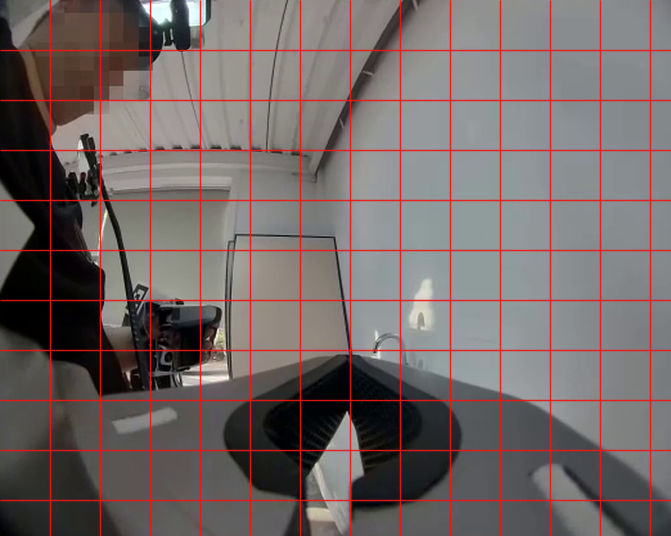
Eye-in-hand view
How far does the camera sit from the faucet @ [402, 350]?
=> 80.7 cm
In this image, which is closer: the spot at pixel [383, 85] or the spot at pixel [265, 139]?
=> The spot at pixel [383, 85]
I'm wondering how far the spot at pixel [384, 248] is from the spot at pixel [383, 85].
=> 110.4 cm
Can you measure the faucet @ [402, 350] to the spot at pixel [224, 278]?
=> 203.0 cm
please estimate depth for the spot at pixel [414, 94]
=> 71.9 cm
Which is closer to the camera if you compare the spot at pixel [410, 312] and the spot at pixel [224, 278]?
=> The spot at pixel [410, 312]
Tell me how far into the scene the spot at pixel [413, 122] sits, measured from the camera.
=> 76.4 cm
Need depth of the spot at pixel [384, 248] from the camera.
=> 106.8 cm
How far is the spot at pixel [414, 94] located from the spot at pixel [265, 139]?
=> 180.4 cm
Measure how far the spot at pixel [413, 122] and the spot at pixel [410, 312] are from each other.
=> 93.1 cm
